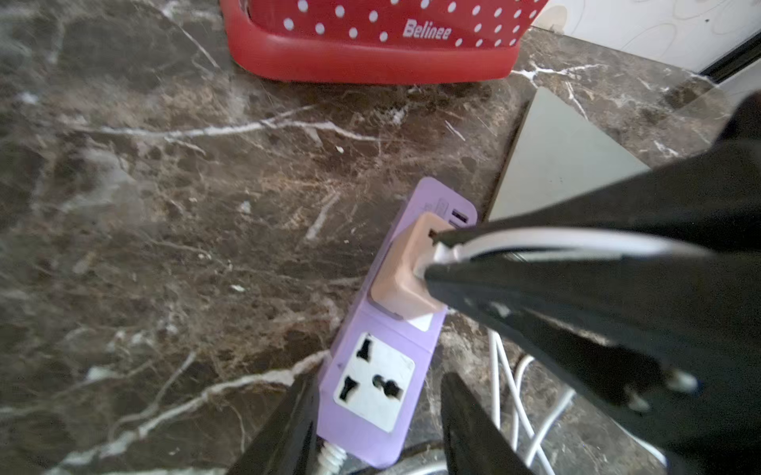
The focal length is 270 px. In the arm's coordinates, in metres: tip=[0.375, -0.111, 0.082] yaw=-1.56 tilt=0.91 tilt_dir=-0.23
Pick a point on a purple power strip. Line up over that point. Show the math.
Purple power strip: at (373, 444)
Where the gripper would land: (351, 379)
Offset right in the image ≈ 0.013 m
Offset up in the image ≈ -0.026 m
Image right, in the arm's axes = (cos(yaw), sin(yaw)) = (cos(-1.56), sin(-1.56)) = (0.011, -1.000)
Image up, in the arm's axes = (-sin(yaw), cos(yaw)) = (1.000, 0.011)
Move = offset right × image right + offset up × image up = 0.013 × (0.011, -1.000) + (-0.026) × (1.000, 0.011) = (-0.026, -0.013) m
New position = tip + move = (0.375, -0.111) + (-0.026, -0.013) = (0.349, -0.124) m
Distance to move = √((-0.026)² + (-0.013)²) = 0.029 m
Already lined up (within 0.02 m)? 0.029 ≥ 0.02, so no
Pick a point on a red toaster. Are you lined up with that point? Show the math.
Red toaster: at (368, 42)
Where the gripper would land: (351, 379)
Offset right in the image ≈ 0.000 m
Offset up in the image ≈ 0.213 m
Image right, in the arm's axes = (cos(yaw), sin(yaw)) = (cos(-1.56), sin(-1.56)) = (0.011, -1.000)
Image up, in the arm's axes = (-sin(yaw), cos(yaw)) = (1.000, 0.011)
Move = offset right × image right + offset up × image up = 0.000 × (0.011, -1.000) + 0.213 × (1.000, 0.011) = (0.213, 0.002) m
New position = tip + move = (0.375, -0.111) + (0.213, 0.002) = (0.588, -0.109) m
Distance to move = √(0.213² + 0.002²) = 0.213 m
Lined up (within 0.02 m)? 0.213 ≥ 0.02, so no
